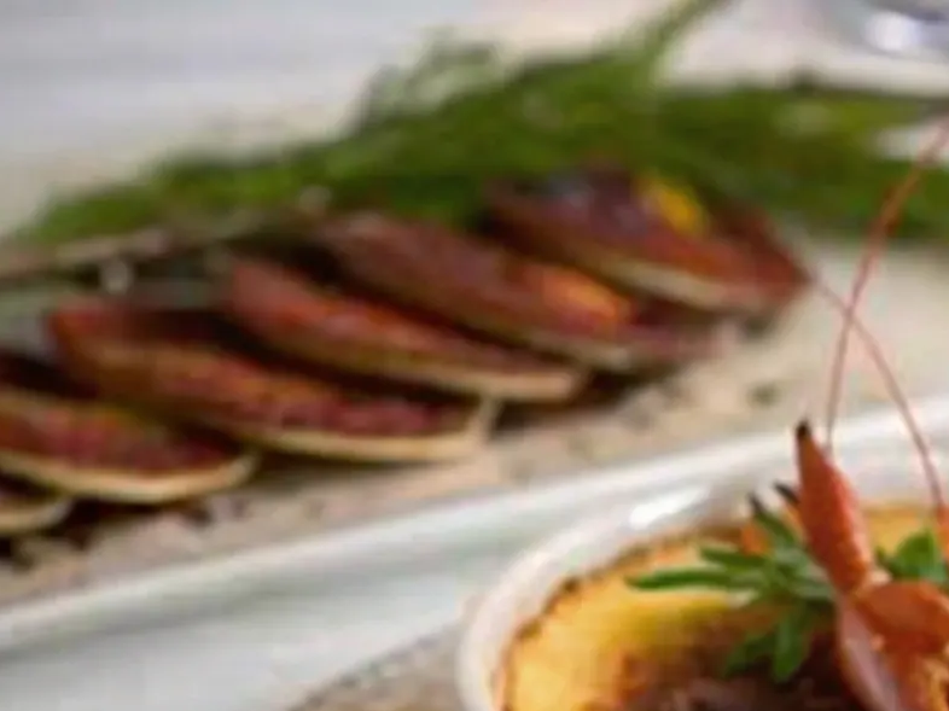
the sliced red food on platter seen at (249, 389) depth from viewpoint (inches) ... 34.8
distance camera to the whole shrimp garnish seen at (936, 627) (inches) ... 28.4
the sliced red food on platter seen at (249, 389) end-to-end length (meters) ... 0.071
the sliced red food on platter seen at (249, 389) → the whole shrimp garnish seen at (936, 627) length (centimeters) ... 20.1
